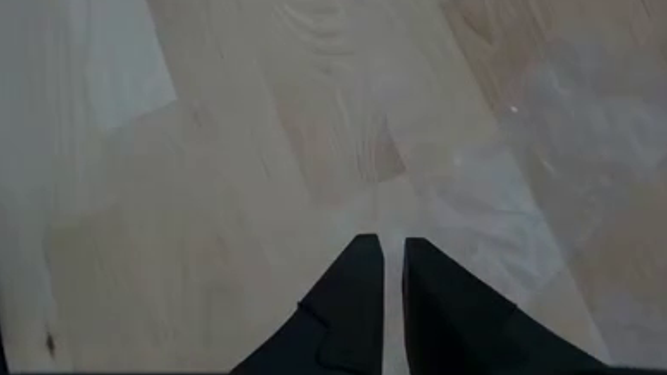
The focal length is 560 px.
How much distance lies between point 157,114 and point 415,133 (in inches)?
4.83

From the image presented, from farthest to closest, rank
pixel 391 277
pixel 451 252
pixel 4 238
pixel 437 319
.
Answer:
pixel 4 238 > pixel 451 252 > pixel 391 277 > pixel 437 319

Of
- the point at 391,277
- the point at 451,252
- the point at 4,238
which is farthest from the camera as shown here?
the point at 4,238

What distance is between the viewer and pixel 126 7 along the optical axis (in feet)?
0.918

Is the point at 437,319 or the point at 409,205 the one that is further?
the point at 409,205

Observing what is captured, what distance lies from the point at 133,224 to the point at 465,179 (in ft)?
0.495

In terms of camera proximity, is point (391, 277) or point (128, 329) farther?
point (128, 329)

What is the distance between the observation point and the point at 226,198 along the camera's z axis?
25.2 centimetres

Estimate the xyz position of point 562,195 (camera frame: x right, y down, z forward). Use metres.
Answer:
(0.092, 0.003, 0.226)

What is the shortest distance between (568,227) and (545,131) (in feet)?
0.132

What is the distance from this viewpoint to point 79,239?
0.263m

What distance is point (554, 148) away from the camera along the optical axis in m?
0.229

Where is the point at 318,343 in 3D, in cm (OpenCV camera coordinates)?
(-0.2, 1.8, 6.5)

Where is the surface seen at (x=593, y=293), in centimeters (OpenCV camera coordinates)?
(10.1, 4.1, 21.8)

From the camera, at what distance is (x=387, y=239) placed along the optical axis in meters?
0.236

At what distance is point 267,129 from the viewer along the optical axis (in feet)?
0.833

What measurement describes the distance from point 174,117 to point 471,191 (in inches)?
5.54

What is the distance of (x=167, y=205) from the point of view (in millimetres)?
257

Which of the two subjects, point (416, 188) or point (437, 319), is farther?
point (416, 188)

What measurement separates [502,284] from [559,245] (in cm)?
2.7

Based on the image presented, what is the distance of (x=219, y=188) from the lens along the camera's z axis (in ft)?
0.833

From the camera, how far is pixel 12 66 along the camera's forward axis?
0.942 ft

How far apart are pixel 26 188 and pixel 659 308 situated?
284mm
